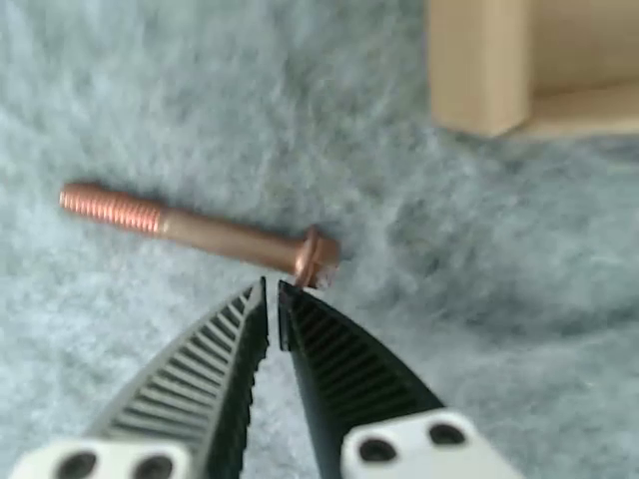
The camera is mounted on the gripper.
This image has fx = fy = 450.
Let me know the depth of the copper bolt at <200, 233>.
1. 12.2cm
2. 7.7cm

1

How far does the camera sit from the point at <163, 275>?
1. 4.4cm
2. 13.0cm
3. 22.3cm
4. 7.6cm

2

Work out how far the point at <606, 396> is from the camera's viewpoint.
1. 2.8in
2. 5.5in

2

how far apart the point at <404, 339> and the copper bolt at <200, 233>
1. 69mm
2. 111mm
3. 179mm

1

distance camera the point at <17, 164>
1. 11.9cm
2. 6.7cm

1

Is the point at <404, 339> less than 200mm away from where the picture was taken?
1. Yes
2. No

1

